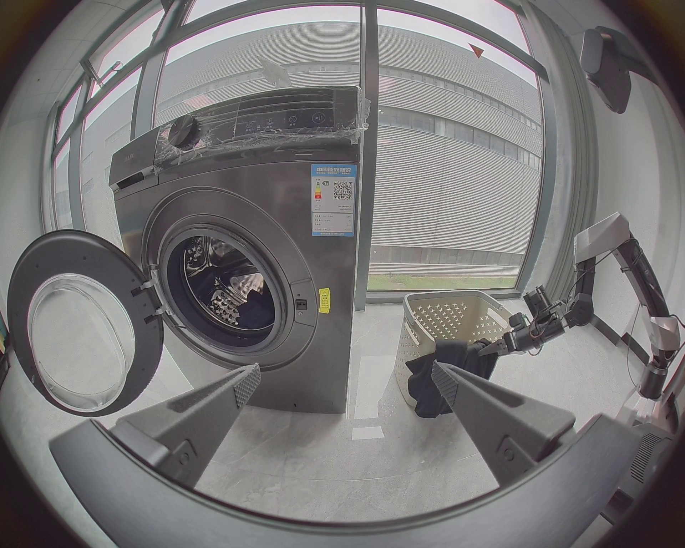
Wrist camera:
Measured from the camera, pixel <445, 195> sits behind pixel <180, 224> by 28 inches.
Looking at pixel <354, 201> and pixel <507, 234>, what sits nearer the lens is pixel <354, 201>.
From the lens, pixel <481, 234> is about 43 inches away.
